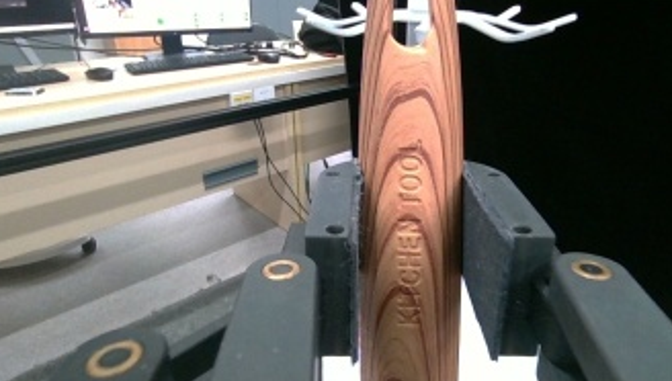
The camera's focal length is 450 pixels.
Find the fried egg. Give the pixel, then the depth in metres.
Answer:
I don't see the fried egg anywhere in the frame.
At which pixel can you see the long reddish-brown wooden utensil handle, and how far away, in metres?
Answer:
<408, 205>, 0.095 m
